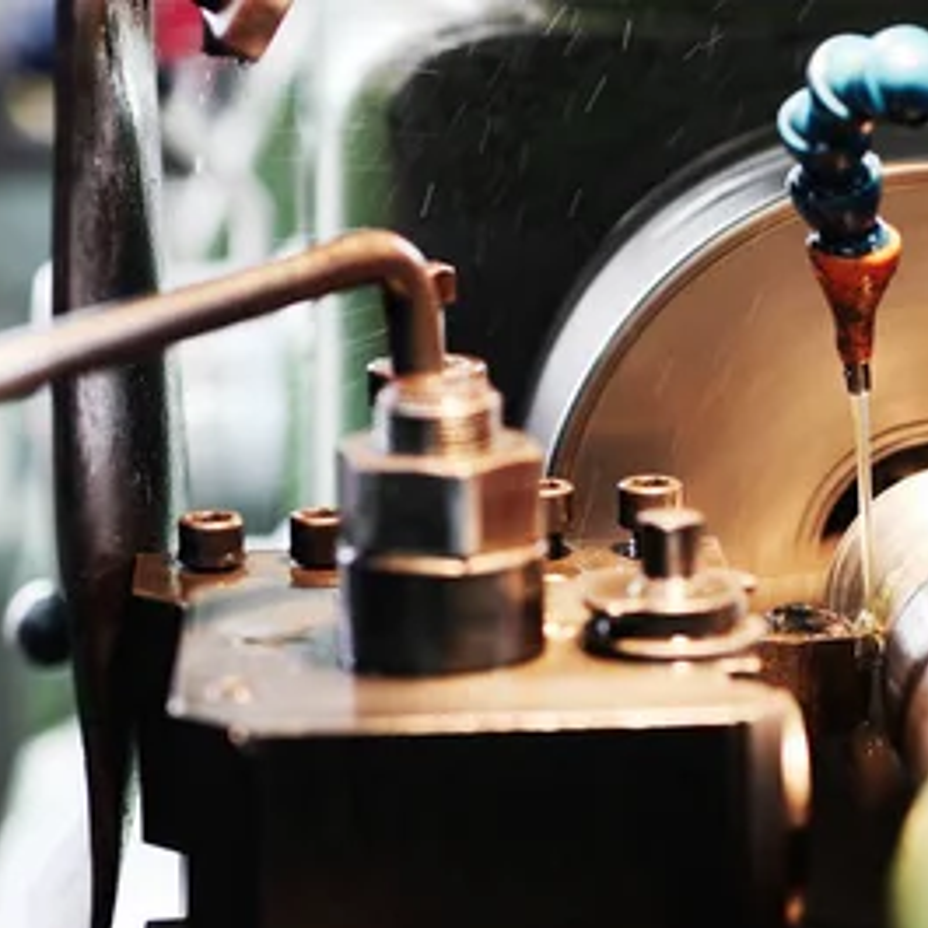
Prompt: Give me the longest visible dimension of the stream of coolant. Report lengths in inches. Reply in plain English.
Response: The true length of the stream of coolant, not its pixel size, is 2.5 inches.

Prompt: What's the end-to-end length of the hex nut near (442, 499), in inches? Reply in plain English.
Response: The longest visible dimension of the hex nut near (442, 499) is 1.6 inches.

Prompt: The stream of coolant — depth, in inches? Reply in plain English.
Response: The distance from the camera to the stream of coolant is 37.8 inches.

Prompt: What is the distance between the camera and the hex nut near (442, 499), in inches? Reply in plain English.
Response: Measured from the camera, the hex nut near (442, 499) is 30.5 inches away.

